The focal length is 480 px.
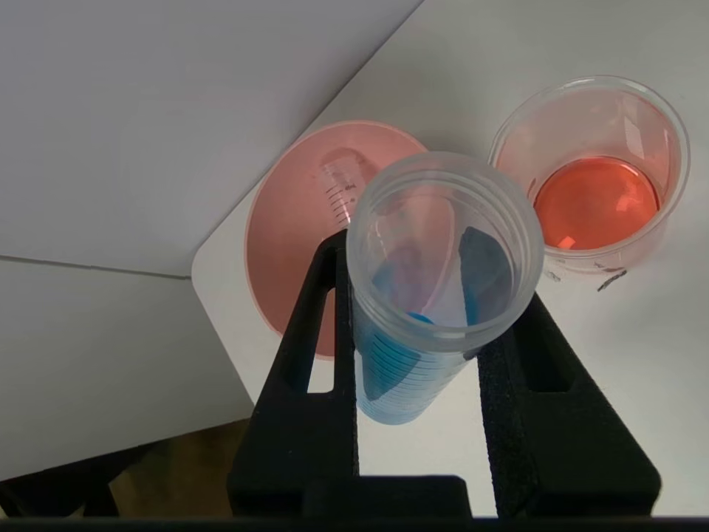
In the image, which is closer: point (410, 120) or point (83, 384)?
point (410, 120)

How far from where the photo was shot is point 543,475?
65mm

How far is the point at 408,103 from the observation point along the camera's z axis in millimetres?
368

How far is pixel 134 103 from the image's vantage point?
30.6cm

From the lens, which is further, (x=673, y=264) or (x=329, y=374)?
(x=329, y=374)

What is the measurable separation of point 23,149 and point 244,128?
0.146m

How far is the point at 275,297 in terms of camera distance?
13.02 inches

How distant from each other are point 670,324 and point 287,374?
0.270 metres

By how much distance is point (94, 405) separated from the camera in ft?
1.937

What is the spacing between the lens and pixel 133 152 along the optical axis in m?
0.334

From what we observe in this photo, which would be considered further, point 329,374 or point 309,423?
point 329,374

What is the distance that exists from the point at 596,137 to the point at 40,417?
1.996 ft

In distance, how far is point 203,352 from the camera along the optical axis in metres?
0.650

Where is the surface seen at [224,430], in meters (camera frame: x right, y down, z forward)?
(-0.397, 0.502, 1.467)

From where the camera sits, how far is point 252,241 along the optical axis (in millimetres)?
332

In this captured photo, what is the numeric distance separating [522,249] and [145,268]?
41.4 centimetres

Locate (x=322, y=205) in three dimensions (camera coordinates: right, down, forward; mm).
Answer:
(-24, -45, 359)

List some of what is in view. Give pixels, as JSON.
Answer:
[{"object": "clear beaker", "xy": [593, 173]}, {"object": "clear empty tube", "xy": [338, 184]}]
